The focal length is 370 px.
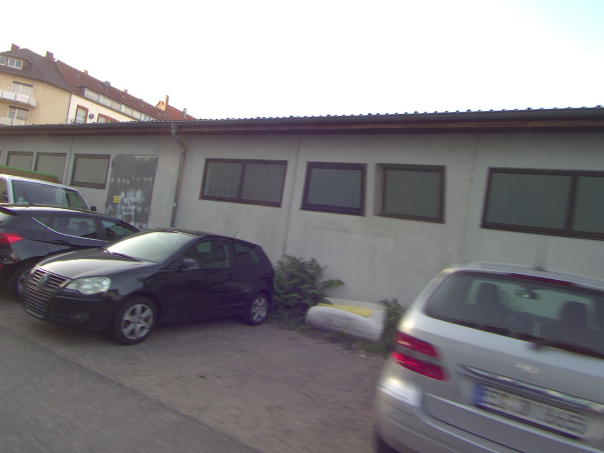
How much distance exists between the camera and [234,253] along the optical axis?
20.0ft

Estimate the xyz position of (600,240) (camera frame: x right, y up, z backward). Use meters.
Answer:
(4.51, -0.21, -5.58)

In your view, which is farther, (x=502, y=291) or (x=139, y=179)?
(x=139, y=179)

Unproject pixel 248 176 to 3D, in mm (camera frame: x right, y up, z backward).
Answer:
(-1255, 1150, -8880)

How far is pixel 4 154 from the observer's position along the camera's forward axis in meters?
14.7

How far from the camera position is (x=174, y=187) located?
32.9 feet

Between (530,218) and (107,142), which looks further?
(107,142)

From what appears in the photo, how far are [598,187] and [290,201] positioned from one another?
5.45m

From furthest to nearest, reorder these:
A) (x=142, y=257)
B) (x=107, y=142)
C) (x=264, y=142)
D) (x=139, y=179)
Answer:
(x=107, y=142), (x=139, y=179), (x=264, y=142), (x=142, y=257)

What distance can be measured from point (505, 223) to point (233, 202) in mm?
5802

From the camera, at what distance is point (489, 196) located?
20.9 ft

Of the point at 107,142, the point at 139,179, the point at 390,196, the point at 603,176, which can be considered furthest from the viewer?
the point at 107,142

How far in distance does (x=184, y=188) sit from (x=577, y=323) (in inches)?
363

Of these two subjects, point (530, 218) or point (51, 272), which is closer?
point (51, 272)

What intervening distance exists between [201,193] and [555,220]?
764 centimetres

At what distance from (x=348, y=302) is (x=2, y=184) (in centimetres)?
834

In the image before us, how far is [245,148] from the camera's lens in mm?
8999

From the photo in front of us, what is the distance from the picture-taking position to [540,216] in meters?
5.96

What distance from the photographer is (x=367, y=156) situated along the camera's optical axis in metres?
7.47

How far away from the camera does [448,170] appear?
675 cm

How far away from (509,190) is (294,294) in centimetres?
431

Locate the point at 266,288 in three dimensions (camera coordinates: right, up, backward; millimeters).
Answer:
(-640, -1076, -6702)

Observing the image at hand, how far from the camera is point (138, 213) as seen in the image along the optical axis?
10.5 metres
